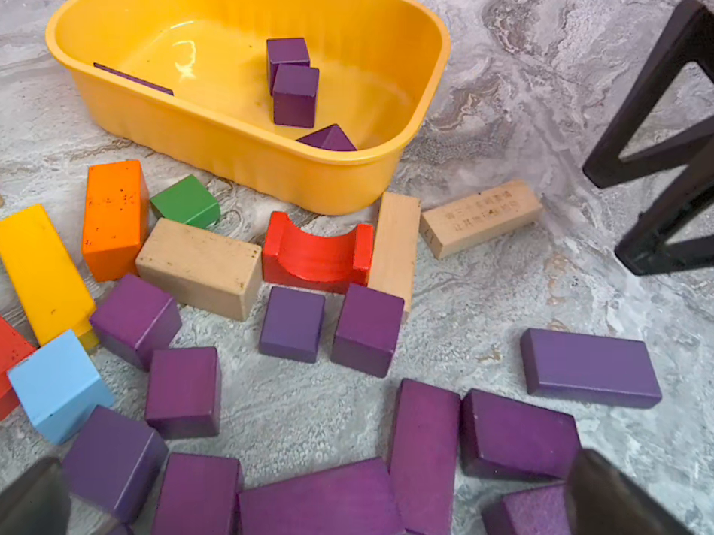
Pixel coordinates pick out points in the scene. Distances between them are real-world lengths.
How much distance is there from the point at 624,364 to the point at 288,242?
182 millimetres

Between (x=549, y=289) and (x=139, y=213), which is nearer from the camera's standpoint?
(x=139, y=213)

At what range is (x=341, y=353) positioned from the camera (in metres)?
0.261

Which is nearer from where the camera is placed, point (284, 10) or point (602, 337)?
point (602, 337)

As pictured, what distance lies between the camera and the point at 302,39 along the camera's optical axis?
0.359 meters

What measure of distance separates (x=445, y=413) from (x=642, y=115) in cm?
15.2

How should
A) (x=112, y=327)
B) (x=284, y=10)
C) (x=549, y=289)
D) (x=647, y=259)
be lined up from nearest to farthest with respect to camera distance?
(x=647, y=259) < (x=112, y=327) < (x=549, y=289) < (x=284, y=10)

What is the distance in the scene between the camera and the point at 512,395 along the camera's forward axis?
27.7 centimetres

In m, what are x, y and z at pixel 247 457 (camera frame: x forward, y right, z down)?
(0.246, -0.052, 0.080)

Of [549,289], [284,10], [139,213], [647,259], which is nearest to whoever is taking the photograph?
[647,259]

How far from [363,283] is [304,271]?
3.4cm

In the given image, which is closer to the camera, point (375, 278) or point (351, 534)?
point (351, 534)

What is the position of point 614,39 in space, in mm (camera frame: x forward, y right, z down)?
(455, 232, -195)

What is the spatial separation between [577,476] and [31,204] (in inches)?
12.62

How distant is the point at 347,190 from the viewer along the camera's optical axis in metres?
0.284

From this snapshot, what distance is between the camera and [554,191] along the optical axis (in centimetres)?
35.1

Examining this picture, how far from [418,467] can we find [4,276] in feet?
0.782

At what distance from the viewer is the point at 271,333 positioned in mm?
260

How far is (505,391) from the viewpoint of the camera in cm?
27.8

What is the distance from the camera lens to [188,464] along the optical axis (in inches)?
8.35

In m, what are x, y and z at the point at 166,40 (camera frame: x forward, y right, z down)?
(0.383, -0.156, -0.173)

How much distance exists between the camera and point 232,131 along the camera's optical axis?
0.857ft

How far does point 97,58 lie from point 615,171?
13.02 inches
